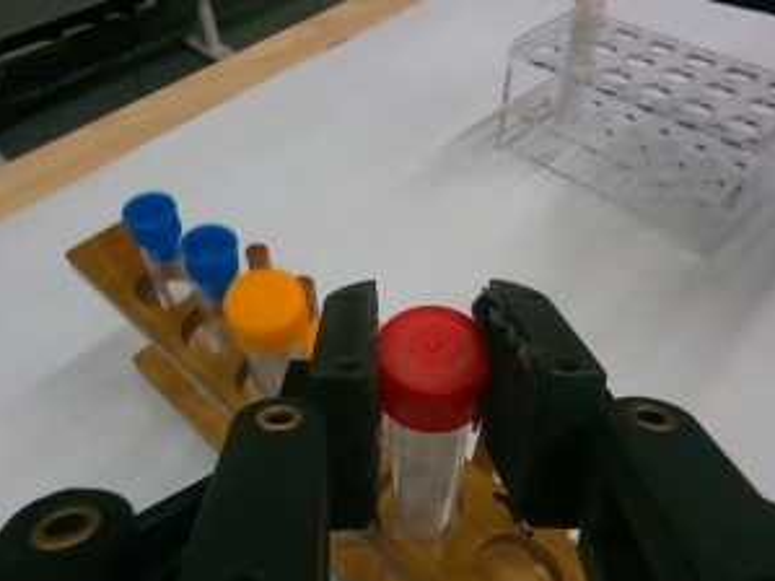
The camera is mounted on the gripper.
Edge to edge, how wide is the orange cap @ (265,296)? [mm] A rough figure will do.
20 mm
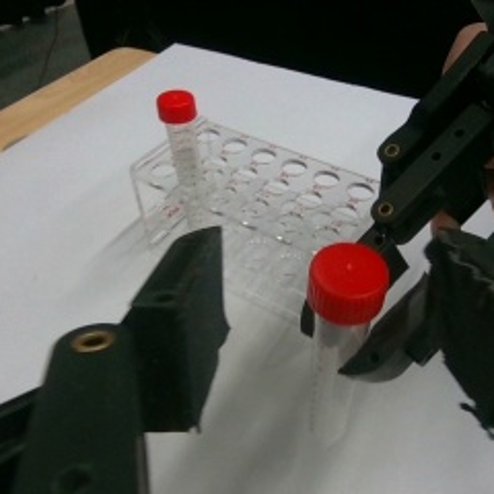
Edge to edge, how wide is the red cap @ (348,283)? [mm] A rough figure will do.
20 mm
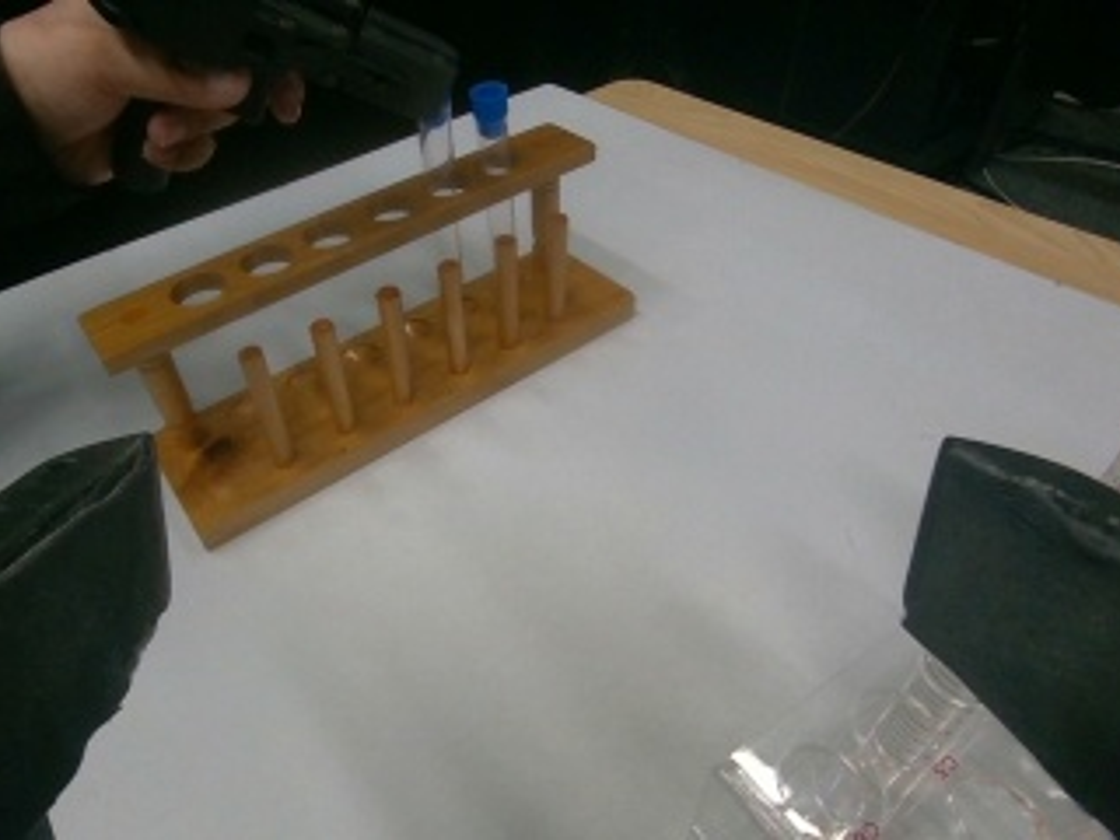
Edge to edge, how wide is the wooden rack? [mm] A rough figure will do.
102 mm
